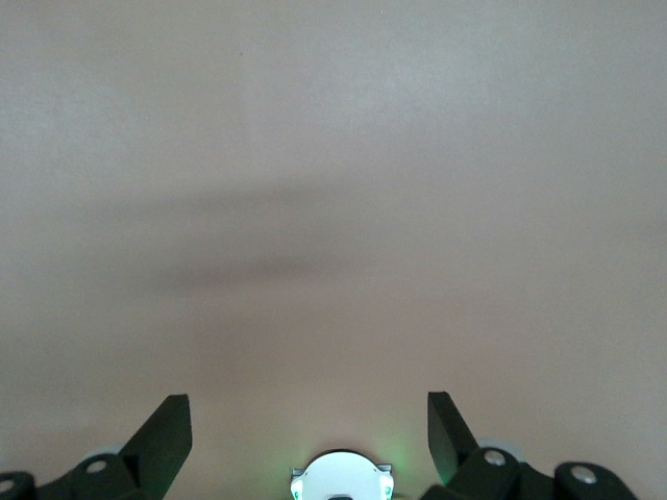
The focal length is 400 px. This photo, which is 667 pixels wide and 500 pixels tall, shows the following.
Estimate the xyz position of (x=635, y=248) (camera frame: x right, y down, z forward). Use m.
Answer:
(0.458, -0.005, 0.611)

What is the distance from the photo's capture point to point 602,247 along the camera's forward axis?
2.008 ft

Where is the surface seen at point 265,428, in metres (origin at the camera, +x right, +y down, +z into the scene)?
(-0.127, 0.318, 0.722)

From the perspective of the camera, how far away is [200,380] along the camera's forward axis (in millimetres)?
694

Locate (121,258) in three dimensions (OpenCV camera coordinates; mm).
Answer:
(-338, 11, 631)

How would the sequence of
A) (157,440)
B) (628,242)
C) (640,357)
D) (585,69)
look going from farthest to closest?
1. (640,357)
2. (628,242)
3. (585,69)
4. (157,440)

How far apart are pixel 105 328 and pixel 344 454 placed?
1.528ft

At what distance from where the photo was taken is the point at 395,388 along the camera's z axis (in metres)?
0.69

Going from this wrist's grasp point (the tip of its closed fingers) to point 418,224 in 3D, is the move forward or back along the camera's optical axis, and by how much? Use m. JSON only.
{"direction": "forward", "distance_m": 0.443}

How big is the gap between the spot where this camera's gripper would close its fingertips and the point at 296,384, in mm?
559

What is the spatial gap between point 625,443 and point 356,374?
50.6cm

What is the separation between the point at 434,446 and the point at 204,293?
0.57 metres

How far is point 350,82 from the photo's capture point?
54.9cm

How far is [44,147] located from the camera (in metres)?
0.58

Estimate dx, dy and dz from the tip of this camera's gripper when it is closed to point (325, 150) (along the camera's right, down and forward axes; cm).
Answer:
(-0.4, -20.4, 41.3)

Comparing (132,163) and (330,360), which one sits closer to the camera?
(132,163)

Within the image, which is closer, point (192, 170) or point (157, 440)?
point (157, 440)

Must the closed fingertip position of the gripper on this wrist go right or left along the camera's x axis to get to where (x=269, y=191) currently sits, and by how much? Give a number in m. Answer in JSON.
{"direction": "left", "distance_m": 0.088}

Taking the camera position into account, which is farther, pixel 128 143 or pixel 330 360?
pixel 330 360

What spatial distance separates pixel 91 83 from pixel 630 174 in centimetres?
77.5

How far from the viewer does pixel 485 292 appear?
63.8 cm

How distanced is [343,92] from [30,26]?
0.42 metres

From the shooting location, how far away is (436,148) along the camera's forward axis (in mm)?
573

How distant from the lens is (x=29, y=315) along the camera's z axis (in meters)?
0.66

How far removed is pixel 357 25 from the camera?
1.732ft

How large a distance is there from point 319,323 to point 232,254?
17.7 cm

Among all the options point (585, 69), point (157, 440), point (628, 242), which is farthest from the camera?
point (628, 242)
